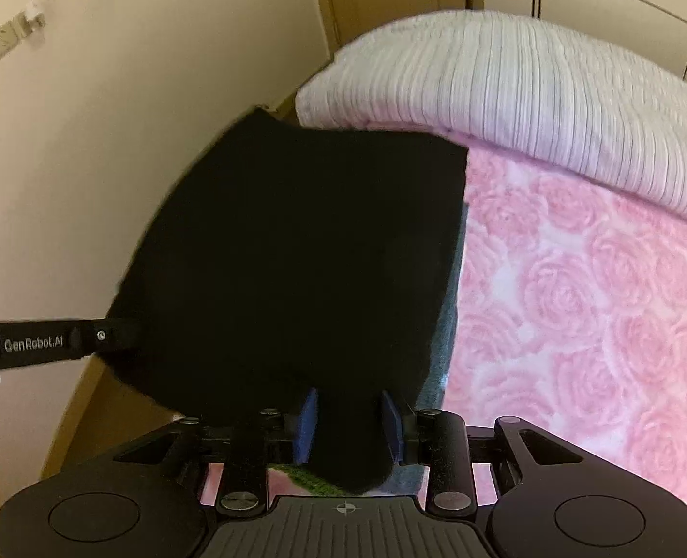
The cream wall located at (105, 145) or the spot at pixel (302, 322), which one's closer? spot at pixel (302, 322)
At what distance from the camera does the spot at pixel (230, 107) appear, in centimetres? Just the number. 122
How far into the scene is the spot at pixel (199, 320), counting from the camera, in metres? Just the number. 0.20
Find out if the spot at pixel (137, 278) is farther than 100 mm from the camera yes
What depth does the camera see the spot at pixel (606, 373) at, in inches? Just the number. 12
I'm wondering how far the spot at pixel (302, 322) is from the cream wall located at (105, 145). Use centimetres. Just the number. 101
